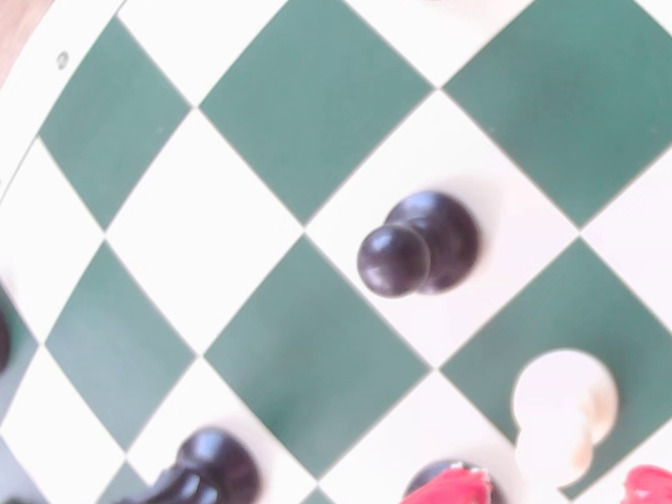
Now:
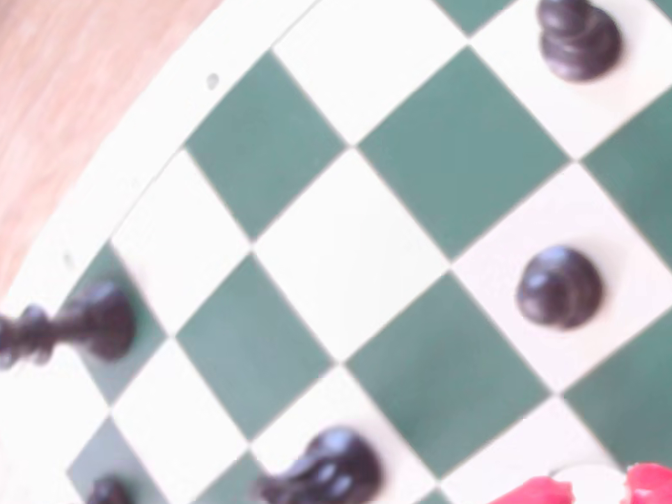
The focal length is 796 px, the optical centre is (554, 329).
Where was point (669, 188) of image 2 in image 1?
[550, 109]
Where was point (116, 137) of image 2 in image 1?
out of view
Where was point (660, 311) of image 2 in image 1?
[550, 258]
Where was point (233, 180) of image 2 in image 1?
[83, 164]
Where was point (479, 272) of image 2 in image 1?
[337, 233]
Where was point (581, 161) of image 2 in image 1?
[445, 88]
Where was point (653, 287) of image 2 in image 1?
[538, 230]
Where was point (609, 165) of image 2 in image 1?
[477, 89]
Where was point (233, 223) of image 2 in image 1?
[86, 212]
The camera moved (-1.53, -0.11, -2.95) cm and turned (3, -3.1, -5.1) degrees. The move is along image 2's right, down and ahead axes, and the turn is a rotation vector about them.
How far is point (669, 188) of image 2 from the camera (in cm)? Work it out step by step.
Same point in image 1: (550, 109)
Lens distortion: too large to triangulate
Estimated depth: about 17.0 cm
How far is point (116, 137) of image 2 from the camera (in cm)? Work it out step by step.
Same point in image 1: out of view, so can't triangulate
Estimated depth: about 18.9 cm
